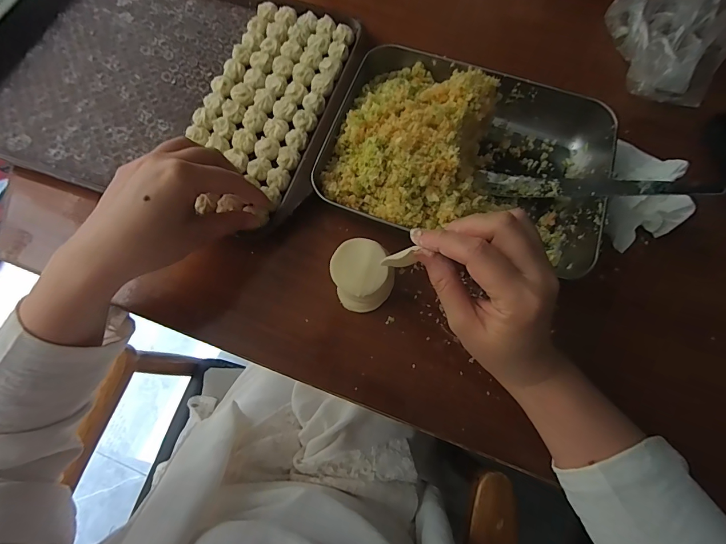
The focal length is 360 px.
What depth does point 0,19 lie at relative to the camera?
41.1 centimetres

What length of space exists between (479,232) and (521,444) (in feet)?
0.607

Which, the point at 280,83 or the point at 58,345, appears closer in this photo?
the point at 58,345

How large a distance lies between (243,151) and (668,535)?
44.8 cm

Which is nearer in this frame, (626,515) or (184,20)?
(626,515)

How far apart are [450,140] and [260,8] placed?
300mm

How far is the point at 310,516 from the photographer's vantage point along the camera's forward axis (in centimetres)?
34.6

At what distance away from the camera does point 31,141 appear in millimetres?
381

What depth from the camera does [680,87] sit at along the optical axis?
0.407m

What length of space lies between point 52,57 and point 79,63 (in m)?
0.035

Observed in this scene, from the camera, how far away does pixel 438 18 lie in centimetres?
46.1

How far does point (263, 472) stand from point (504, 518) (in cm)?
29.3

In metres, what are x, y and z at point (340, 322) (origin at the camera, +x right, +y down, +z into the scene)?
(-0.020, 0.045, 0.326)

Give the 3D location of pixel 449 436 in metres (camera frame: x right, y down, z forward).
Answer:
(0.072, 0.137, 0.303)

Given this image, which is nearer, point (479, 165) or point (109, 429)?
point (479, 165)

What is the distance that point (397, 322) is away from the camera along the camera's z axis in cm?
32.8

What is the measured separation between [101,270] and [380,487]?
38.7 cm

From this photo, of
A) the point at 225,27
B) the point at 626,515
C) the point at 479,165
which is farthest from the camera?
the point at 225,27

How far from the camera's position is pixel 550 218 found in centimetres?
35.8

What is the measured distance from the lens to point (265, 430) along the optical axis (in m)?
0.482

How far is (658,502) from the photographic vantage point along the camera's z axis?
239mm

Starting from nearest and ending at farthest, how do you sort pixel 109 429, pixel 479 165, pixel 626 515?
1. pixel 626 515
2. pixel 479 165
3. pixel 109 429

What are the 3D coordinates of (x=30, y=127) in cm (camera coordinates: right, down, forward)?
(-35.3, -15.3, 38.7)
